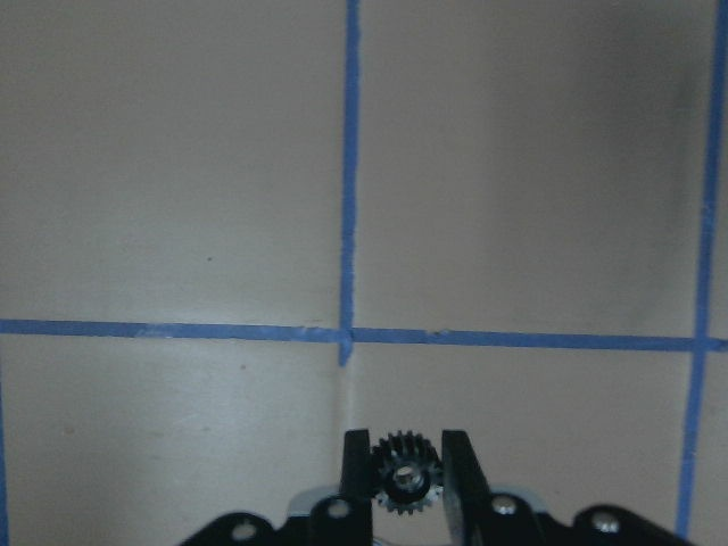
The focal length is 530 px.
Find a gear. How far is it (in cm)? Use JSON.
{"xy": [407, 465], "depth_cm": 15.3}
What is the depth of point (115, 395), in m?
0.366
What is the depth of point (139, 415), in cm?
36.8
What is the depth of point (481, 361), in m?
0.368
